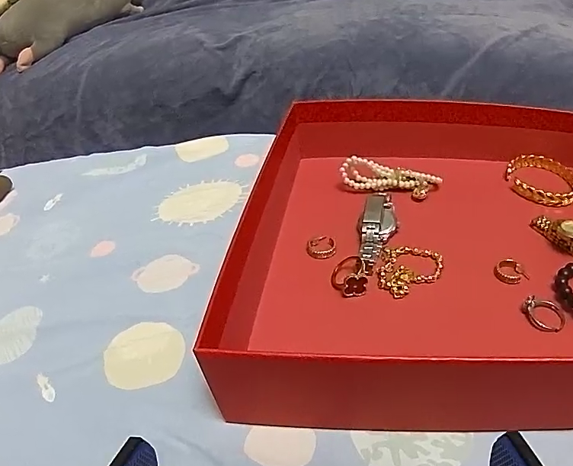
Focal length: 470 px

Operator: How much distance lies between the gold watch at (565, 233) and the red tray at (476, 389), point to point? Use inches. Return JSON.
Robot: {"answer_in": 5.8}
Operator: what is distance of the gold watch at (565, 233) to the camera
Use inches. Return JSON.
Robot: {"answer_in": 9.7}
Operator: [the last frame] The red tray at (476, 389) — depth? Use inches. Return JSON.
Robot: {"answer_in": 6.0}
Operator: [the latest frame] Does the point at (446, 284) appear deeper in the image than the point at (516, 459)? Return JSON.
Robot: {"answer": true}
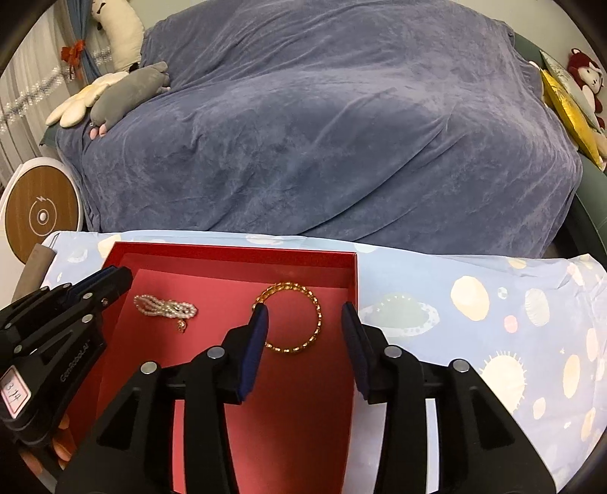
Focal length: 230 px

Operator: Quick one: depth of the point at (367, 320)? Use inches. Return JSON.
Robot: {"answer_in": 6.9}
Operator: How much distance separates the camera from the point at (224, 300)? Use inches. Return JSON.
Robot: {"answer_in": 7.6}
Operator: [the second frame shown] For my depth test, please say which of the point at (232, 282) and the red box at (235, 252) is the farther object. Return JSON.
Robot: {"answer": "point at (232, 282)"}
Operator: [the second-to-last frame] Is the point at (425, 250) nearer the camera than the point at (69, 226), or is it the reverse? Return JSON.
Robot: {"answer": "point at (425, 250)"}
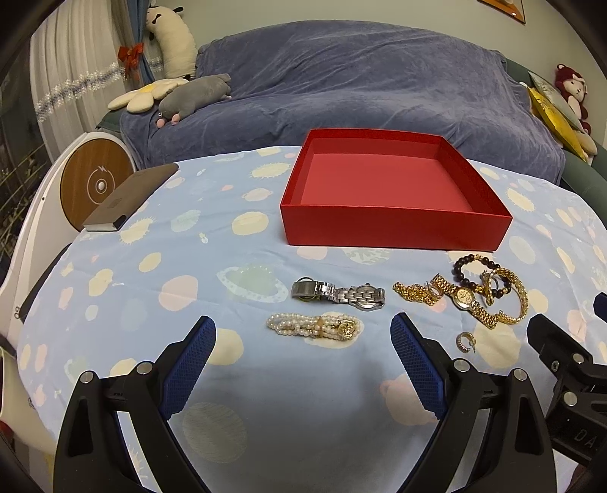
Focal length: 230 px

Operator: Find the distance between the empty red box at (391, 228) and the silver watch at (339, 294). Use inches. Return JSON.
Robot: {"answer_in": 3.1}
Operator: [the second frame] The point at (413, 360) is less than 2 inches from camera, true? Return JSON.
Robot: {"answer": false}
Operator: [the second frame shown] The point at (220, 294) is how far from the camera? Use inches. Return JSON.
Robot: {"answer_in": 7.8}
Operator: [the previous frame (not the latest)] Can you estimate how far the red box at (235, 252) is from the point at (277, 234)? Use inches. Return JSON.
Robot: {"answer_in": 21.0}
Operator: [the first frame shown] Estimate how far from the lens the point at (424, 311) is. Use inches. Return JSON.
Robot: {"answer_in": 9.1}
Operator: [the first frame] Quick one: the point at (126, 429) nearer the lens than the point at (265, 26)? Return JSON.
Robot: {"answer": true}
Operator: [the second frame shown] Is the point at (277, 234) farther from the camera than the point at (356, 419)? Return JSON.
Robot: {"answer": true}
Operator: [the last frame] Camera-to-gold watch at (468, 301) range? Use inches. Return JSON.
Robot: {"answer_in": 6.5}
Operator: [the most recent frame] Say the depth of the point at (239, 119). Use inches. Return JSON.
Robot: {"answer_in": 31.2}
